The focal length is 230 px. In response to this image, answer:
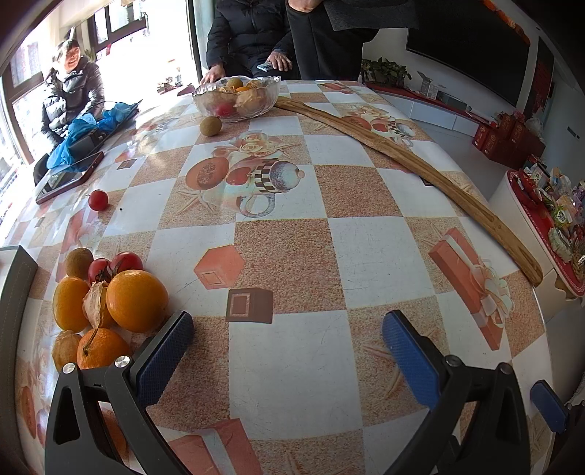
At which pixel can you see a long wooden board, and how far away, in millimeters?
(413,155), 193 millimeters

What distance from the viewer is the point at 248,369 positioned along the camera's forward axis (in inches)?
3.84

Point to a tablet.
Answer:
(70, 177)

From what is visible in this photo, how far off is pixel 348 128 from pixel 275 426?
277mm

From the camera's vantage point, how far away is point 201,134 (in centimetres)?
23.9

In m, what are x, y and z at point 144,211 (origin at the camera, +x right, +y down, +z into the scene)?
(-0.120, -0.032, 0.161)

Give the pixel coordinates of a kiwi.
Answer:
(79, 262)

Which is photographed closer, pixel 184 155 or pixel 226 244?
pixel 226 244

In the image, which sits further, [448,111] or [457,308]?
[448,111]

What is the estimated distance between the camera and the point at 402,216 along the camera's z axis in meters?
0.156

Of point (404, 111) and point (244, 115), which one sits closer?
point (244, 115)

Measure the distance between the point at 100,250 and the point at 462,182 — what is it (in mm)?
353

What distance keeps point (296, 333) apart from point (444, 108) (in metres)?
2.335

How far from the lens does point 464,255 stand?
0.134 m

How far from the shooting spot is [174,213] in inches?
6.25

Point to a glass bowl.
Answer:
(269, 96)

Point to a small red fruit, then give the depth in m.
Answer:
(98,200), 0.156 m

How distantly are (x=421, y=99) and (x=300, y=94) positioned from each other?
180.1 centimetres

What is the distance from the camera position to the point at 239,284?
12.5cm

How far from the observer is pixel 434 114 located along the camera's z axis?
56.48 inches

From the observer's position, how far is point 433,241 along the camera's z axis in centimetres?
14.2

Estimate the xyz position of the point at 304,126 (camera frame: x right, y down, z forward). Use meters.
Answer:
(0.021, -0.150, 0.244)
